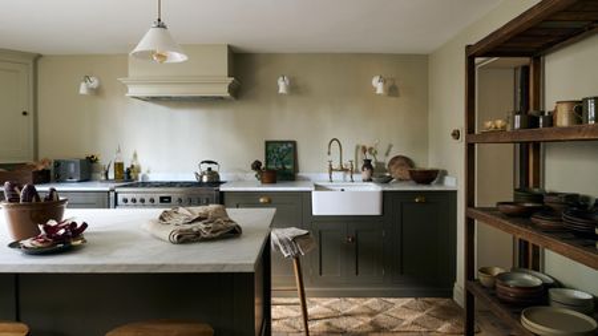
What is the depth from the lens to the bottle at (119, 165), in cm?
387.7
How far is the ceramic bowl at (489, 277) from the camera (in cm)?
223.0
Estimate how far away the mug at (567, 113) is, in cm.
163.5
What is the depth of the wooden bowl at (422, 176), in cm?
342.8
